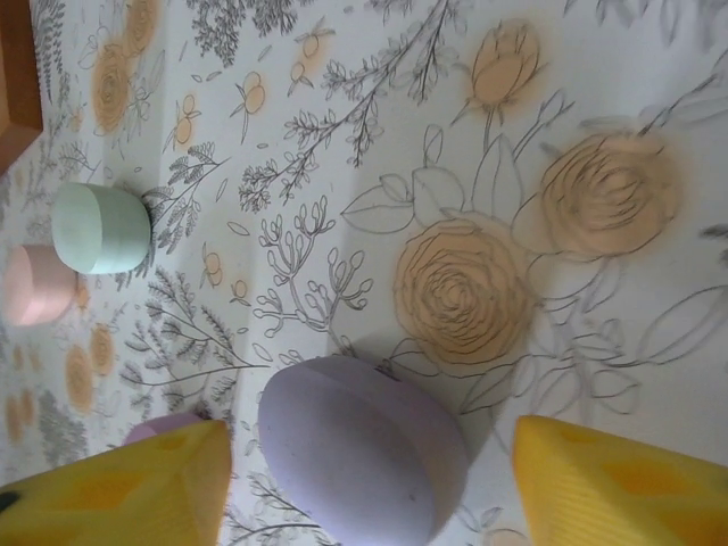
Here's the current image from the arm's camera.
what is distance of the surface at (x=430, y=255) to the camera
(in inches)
approximately 4.7 in
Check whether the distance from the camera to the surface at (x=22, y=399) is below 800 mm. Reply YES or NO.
YES
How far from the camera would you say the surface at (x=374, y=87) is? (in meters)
approximately 0.129 m
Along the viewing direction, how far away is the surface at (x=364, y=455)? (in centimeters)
approximately 10.3 cm
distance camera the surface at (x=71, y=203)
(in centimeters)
approximately 20.2 cm
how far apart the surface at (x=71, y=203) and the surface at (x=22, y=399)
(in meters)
approximately 0.231 m
